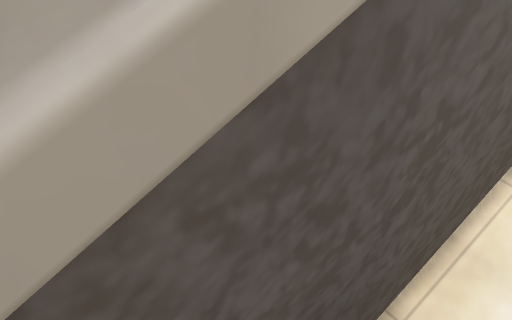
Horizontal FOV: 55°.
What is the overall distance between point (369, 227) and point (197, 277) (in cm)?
37.9

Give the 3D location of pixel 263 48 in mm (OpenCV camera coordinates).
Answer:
(4, -58, 257)

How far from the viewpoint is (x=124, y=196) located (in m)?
0.24

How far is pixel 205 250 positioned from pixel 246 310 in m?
0.18

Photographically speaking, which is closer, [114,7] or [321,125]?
[114,7]

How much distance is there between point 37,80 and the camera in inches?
7.55

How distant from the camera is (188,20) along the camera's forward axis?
0.701 ft

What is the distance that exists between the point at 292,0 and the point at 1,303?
20.3 cm

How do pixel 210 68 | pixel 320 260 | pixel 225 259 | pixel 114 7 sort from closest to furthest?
1. pixel 114 7
2. pixel 210 68
3. pixel 225 259
4. pixel 320 260

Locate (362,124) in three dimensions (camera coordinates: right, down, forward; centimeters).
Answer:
(12.1, -4.0, 55.7)

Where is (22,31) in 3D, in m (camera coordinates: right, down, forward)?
(-0.099, -0.054, 0.208)

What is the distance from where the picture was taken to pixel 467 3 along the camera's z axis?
1.889 feet

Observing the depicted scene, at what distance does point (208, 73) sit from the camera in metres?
0.24

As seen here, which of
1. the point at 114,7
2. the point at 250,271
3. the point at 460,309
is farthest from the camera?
the point at 460,309

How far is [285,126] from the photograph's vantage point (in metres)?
0.45

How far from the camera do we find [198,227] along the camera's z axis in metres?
0.44

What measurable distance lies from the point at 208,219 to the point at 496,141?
0.85m

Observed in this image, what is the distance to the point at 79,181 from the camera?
219mm

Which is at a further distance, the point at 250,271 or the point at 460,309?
the point at 460,309

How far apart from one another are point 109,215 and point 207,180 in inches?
6.61

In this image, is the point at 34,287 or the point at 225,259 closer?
the point at 34,287

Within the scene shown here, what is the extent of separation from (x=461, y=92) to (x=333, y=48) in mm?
385

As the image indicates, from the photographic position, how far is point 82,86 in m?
0.20
